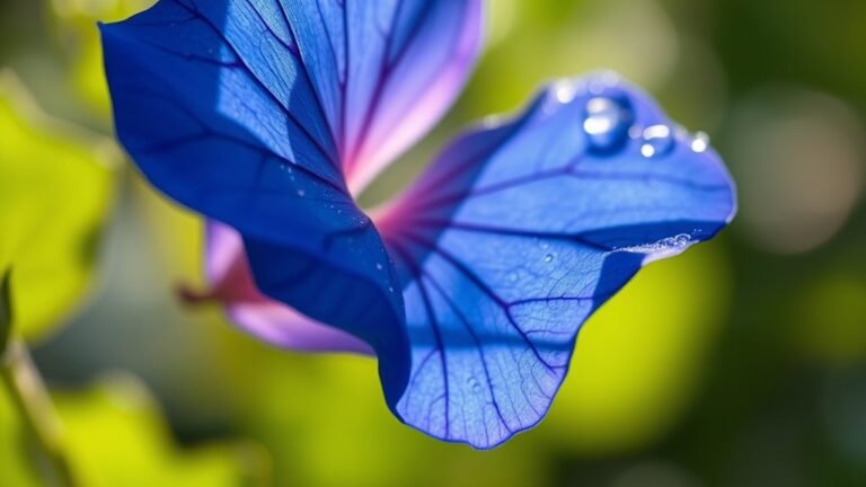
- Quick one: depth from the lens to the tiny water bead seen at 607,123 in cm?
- About 17.7 cm
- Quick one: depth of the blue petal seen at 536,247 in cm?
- About 16.2 cm
